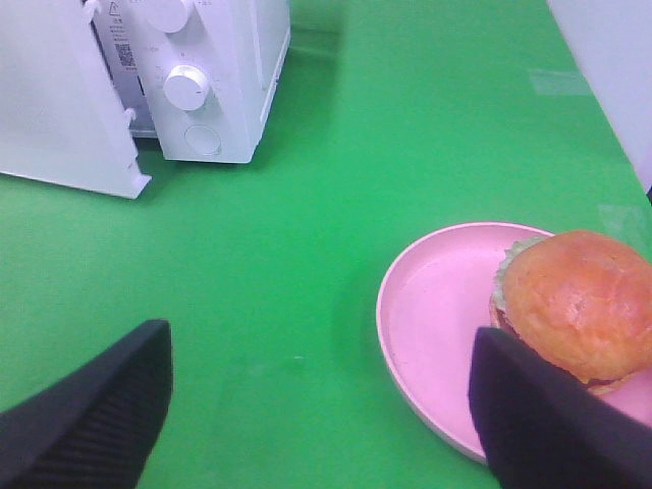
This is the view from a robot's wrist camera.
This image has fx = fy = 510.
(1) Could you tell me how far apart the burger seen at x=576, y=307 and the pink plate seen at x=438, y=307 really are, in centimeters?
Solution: 11.8
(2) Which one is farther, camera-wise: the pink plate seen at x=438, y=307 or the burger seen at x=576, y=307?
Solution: pink plate
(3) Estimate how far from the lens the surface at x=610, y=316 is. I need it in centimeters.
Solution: 30.5
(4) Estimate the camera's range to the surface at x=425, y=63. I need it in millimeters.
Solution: 670
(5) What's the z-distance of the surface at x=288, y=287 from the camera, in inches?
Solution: 16.9
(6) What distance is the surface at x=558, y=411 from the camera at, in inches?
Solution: 3.4
